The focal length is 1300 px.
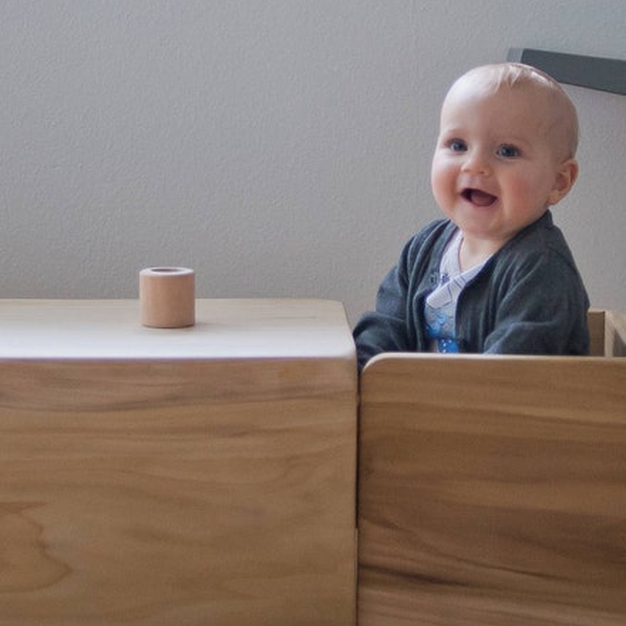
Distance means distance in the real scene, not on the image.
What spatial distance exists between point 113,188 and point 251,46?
0.24 metres

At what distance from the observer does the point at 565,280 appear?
48.1 inches

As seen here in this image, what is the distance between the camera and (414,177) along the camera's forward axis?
1594mm

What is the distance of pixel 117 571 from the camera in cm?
114

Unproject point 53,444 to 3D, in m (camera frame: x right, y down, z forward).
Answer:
(-0.22, 0.11, 1.12)

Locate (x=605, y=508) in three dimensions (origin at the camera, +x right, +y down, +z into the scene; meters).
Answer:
(0.26, 0.17, 1.15)

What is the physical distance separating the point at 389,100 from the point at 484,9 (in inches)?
6.2

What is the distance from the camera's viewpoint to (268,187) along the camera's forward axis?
158cm

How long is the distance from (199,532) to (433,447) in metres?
0.22

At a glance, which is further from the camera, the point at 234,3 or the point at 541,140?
the point at 234,3

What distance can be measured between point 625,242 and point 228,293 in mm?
501

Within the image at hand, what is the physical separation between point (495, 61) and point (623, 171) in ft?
0.70

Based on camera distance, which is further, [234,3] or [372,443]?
[234,3]

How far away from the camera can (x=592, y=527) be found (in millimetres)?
1153

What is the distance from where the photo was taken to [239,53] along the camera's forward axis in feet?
5.09

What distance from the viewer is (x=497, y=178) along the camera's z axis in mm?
1235

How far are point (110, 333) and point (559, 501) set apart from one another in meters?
0.43

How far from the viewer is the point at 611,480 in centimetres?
115

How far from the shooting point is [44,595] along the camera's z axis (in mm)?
1141

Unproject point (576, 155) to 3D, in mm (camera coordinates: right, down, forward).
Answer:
(325, -194, 1599)
